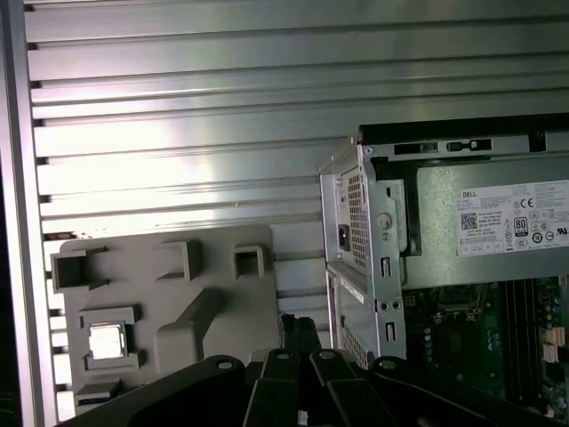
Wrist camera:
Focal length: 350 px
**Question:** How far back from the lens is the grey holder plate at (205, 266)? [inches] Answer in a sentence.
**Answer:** The depth of the grey holder plate at (205, 266) is 14.4 inches.

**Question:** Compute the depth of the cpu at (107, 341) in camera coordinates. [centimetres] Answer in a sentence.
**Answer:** Relative to the camera, the cpu at (107, 341) sits at a depth of 35.0 centimetres.

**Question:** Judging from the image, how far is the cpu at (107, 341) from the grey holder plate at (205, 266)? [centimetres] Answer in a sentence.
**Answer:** In the real scene, the cpu at (107, 341) and the grey holder plate at (205, 266) are separated by 12.2 centimetres, point to point.

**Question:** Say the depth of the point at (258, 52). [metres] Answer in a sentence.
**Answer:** Relative to the camera, the point at (258, 52) sits at a depth of 0.370 metres.

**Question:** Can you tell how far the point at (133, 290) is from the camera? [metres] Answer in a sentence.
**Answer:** Seen from the camera, the point at (133, 290) lies at a depth of 0.362 metres.

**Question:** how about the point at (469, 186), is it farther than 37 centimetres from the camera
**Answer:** No

